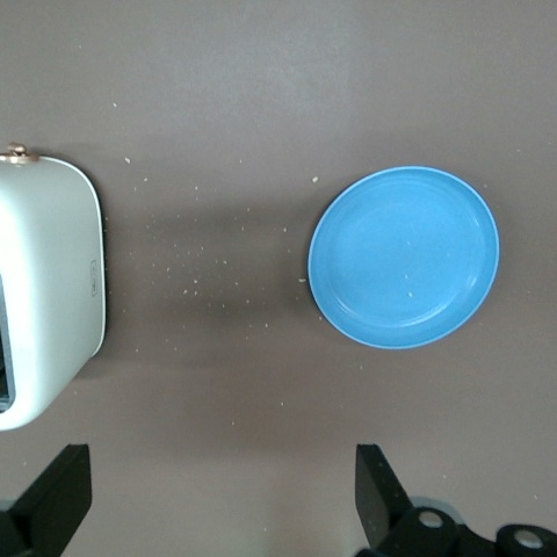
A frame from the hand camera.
how far left right up down to get on the blue plate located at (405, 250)
In millimeters, please. Return JSON. Positive means right and down.

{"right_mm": 174, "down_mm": -70}

Give the distance from the end effector fingertips to the toaster. In millimeters, please. Return JSON.

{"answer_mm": 259}

What's the z-distance of the blue plate from the camera, in millimeters? Return JSON.

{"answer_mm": 486}

